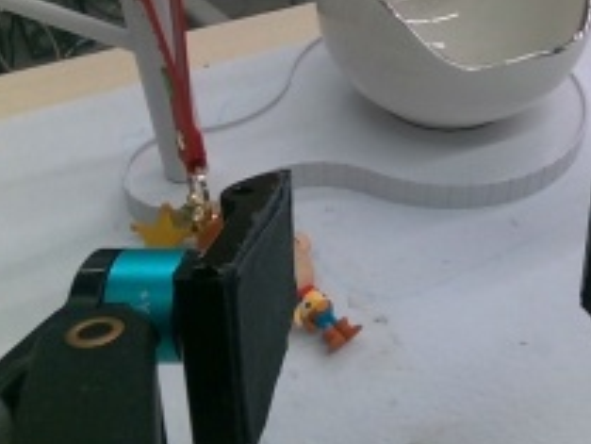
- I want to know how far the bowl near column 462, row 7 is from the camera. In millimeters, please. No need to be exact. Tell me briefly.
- Depth: 328 mm.
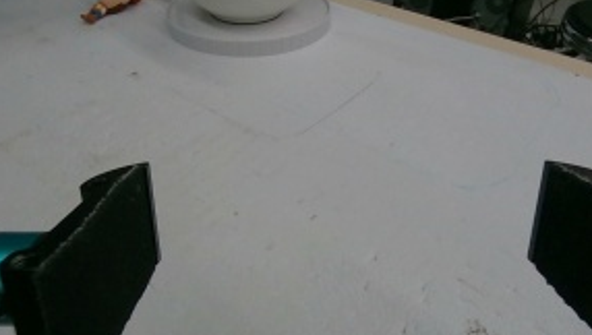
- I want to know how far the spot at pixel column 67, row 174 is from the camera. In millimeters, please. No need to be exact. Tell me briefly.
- Depth: 281 mm.
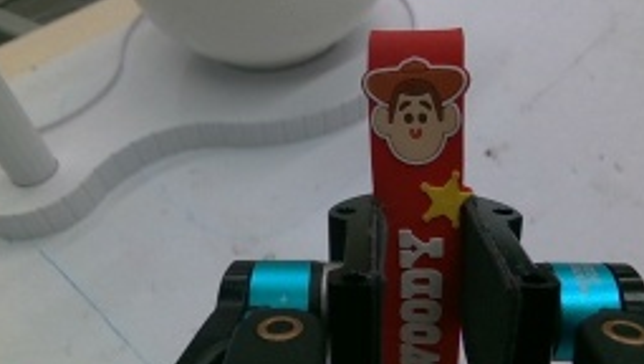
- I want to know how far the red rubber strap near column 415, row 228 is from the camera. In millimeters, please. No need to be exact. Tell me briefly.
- Depth: 97 mm.
